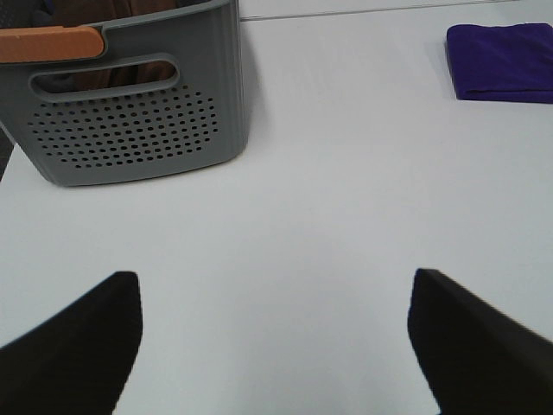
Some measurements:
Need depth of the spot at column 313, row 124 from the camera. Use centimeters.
53.5
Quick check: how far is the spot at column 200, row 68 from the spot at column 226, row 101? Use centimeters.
5.1
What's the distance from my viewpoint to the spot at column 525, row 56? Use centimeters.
57.6
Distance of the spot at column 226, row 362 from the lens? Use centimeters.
35.3
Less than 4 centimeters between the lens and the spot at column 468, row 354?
no
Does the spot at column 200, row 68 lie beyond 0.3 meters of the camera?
yes
